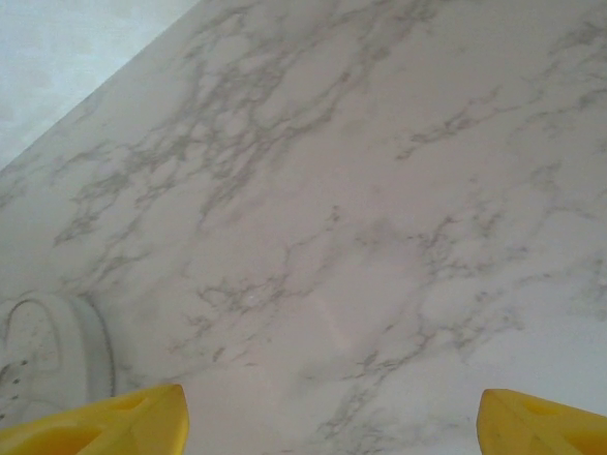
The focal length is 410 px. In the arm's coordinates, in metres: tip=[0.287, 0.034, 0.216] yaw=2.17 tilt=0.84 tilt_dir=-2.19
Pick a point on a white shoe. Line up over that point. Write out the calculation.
White shoe: at (56, 361)
Spot straight below the gripper: (443, 400)
Error right in the picture ~ -0.295 m
Error up in the picture ~ 0.028 m
Picture right, in the arm's axes = (cos(yaw), sin(yaw)) = (cos(2.17), sin(2.17)) = (-0.564, 0.826)
Picture up, in the arm's axes = (-sin(yaw), cos(yaw)) = (-0.826, -0.564)
Move = error right * picture right + error up * picture up = -0.295 * (-0.564, 0.826) + 0.028 * (-0.826, -0.564) = (0.143, -0.259) m
New position = tip + move = (0.287, 0.034) + (0.143, -0.259) = (0.430, -0.225) m
Distance to move = sqrt(0.143**2 + (-0.259)**2) = 0.296 m
Lined up to begin with (within 0.02 m)? 0.296 >= 0.02, so no
